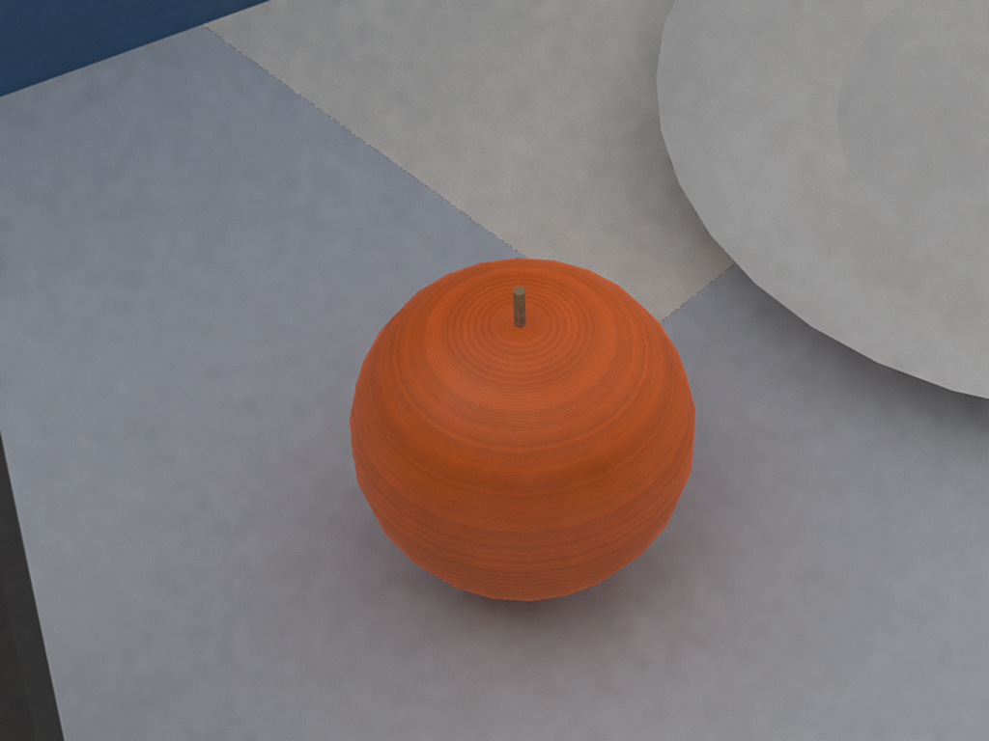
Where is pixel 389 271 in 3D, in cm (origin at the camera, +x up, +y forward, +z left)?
(2.4, 81.2, 2.5)

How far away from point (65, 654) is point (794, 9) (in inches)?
9.94

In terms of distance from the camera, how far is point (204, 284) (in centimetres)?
81.1

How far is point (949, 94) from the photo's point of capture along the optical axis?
2.759ft

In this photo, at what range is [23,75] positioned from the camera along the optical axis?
2.796ft

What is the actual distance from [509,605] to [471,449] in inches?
2.32

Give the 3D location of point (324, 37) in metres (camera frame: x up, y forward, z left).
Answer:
(0.085, 0.865, 0.043)

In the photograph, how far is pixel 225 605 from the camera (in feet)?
2.457

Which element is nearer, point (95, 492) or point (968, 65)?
point (95, 492)

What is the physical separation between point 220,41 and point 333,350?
0.358 ft

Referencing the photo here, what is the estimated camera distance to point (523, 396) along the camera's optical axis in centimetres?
70.0

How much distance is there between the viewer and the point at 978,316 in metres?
0.785

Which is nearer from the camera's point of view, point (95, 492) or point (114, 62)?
point (95, 492)

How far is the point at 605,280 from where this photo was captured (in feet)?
2.399

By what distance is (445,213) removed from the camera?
0.824 meters

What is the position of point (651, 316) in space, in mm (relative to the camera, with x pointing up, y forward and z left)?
(11, 730, -34)

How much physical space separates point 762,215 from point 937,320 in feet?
0.165

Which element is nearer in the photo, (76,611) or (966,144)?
(76,611)

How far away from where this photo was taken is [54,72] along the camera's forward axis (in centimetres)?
85.6

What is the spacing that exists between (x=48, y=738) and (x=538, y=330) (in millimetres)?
380

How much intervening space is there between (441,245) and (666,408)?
12.0cm
